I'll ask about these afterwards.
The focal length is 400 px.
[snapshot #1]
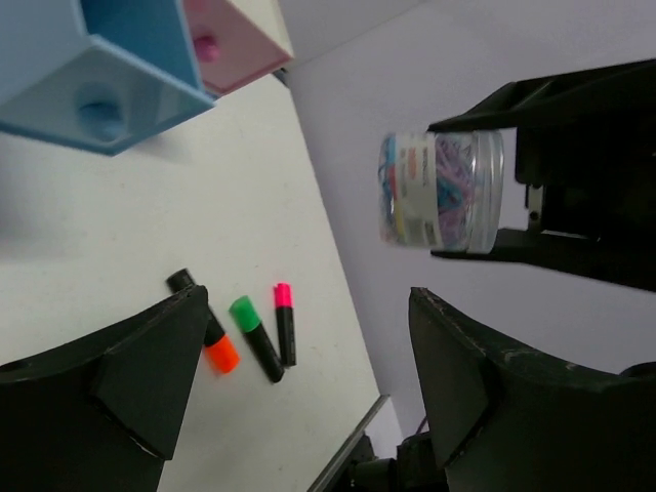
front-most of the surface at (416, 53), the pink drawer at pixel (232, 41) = pink drawer at pixel (232, 41)
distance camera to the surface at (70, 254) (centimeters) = 28.1
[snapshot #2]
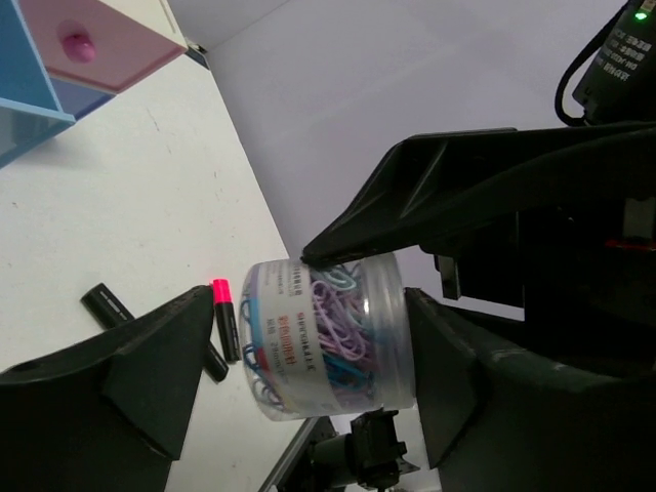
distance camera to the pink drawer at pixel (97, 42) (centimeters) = 28.3
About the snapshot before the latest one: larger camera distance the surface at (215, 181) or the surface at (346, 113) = surface at (346, 113)
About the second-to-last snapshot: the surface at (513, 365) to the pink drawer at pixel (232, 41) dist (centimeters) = 30.8
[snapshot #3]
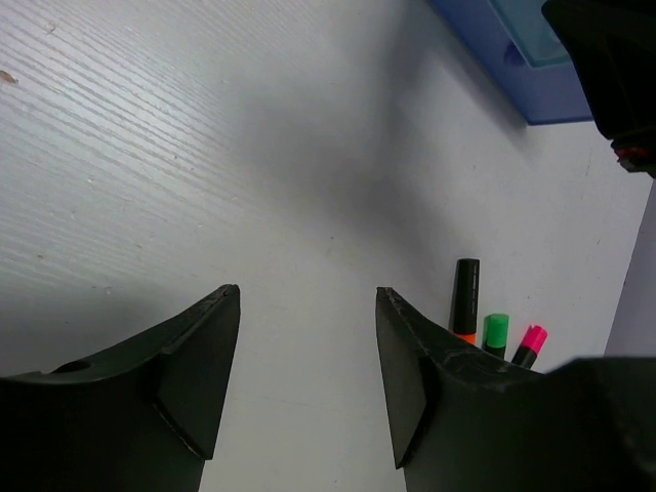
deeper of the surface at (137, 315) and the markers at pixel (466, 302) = markers at pixel (466, 302)
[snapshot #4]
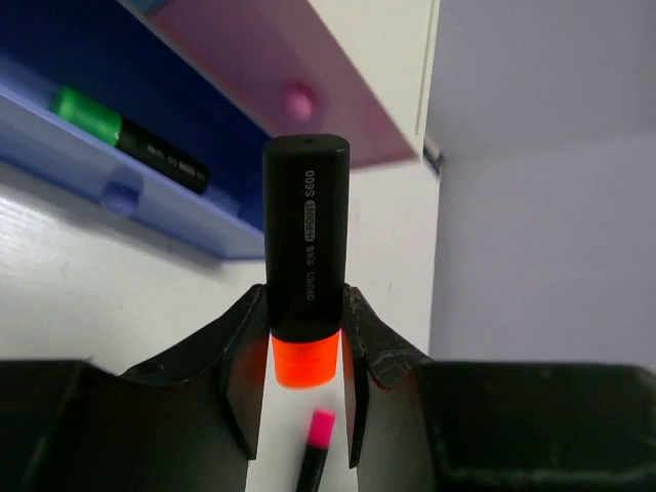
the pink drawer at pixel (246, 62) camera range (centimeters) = 20.4
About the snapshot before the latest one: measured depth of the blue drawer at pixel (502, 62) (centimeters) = 34.7
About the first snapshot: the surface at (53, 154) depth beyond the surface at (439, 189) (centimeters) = 11.6
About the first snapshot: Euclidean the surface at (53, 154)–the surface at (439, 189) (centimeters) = 27.8
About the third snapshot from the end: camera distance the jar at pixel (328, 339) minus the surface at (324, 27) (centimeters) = -67.7
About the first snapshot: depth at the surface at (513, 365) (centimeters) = 7.5
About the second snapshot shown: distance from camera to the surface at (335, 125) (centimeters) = 81.1
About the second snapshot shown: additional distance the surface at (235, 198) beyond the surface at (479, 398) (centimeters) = 61.2
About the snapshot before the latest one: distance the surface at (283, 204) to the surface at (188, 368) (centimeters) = 17.9
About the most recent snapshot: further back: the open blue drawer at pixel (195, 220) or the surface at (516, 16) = surface at (516, 16)
